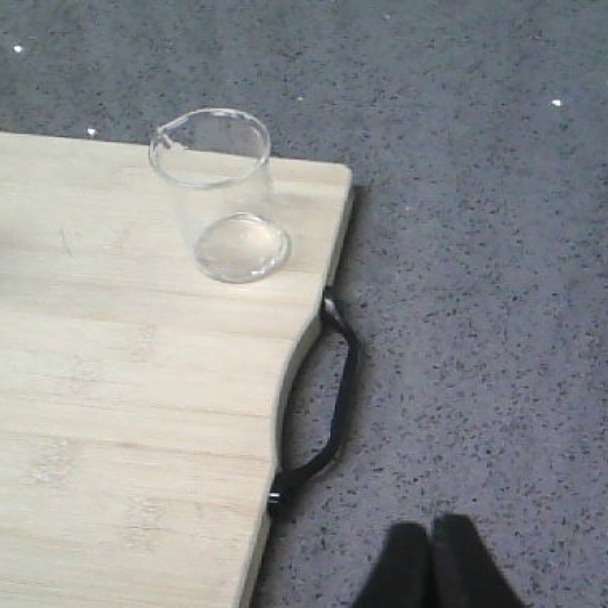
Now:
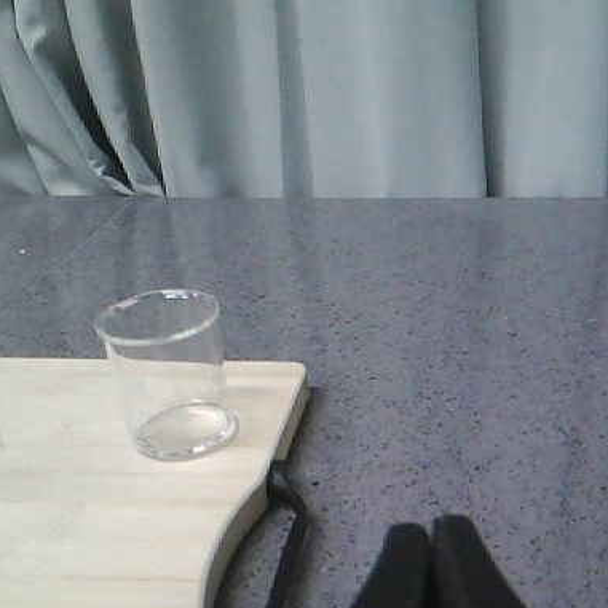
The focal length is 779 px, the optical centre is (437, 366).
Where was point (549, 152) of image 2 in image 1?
out of view
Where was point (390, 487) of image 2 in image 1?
[432, 315]
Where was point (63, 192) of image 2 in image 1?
out of view
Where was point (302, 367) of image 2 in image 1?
[348, 171]
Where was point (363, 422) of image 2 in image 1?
[407, 234]
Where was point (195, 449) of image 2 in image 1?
[252, 272]
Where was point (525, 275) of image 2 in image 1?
[584, 39]
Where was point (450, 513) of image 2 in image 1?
[488, 348]
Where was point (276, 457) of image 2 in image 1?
[327, 282]
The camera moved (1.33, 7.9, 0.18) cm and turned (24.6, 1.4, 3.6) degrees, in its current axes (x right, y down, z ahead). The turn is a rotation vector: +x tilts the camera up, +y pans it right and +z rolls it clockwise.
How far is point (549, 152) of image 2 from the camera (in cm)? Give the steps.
Same point in image 1: out of view, so can't triangulate
Depth ≈ 69.0 cm
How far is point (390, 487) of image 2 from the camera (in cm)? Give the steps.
Same point in image 1: (432, 315)
Lens distortion: small
Corrected for the turn = (432, 315) rotated by (-24.6, -1.4, -3.6) degrees = (419, 664)
Parallax in y = 664 - 487 = 177 px
Pixels from centre = 664 - 366 = 298 px
Depth = (focal length · move down - pixels from centre · move ahead) / parallax = (779 · 7.9 - 298 · 0.18) / 177 = (6154.1 - 53.64) / 177 = 6100.46 / 177 = 34.5 cm
